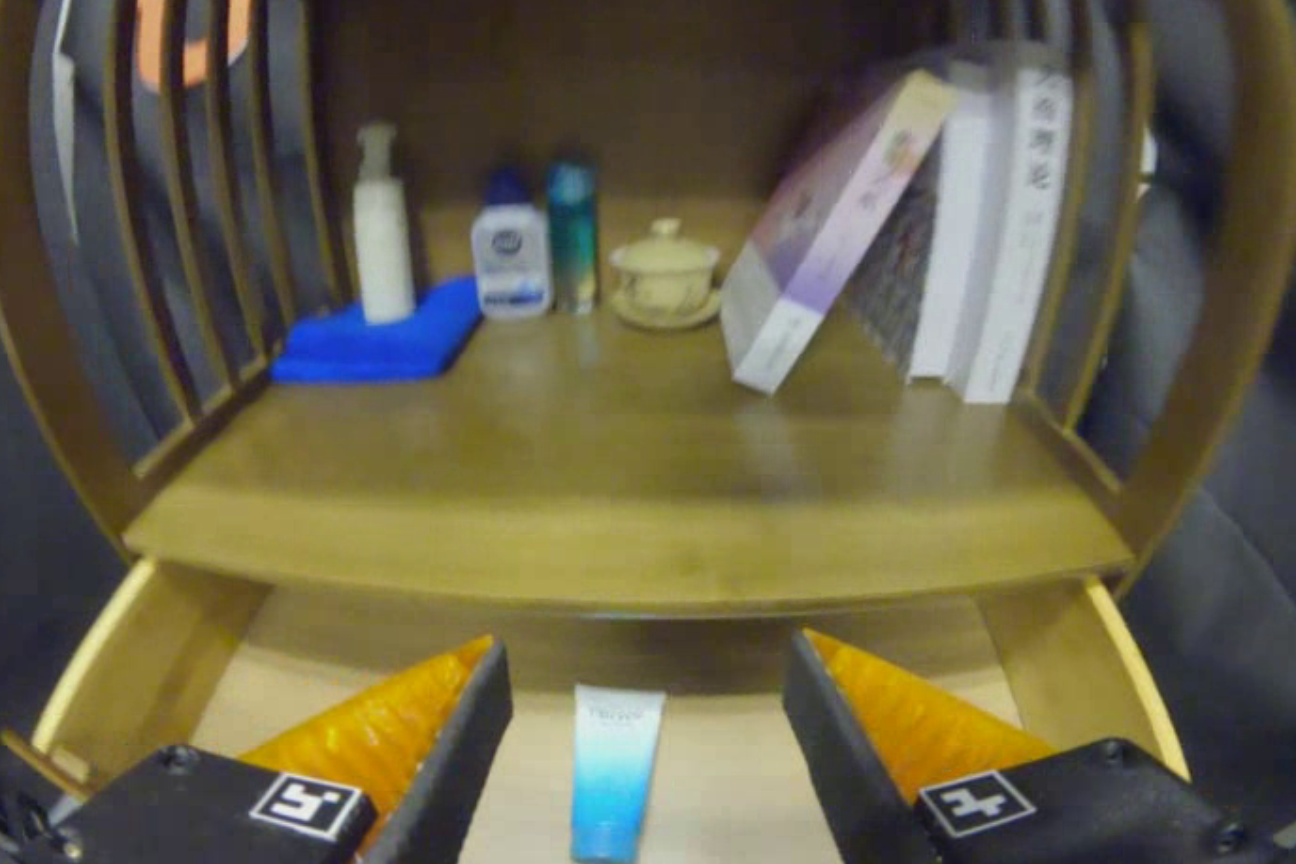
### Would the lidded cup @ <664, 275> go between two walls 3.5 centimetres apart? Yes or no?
no

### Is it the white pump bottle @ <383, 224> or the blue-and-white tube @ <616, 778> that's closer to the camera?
The blue-and-white tube is closer to the camera.

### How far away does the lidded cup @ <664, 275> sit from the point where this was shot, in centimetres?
I'd estimate 43.3 centimetres.

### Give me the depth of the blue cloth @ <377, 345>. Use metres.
Maybe 0.399 metres.

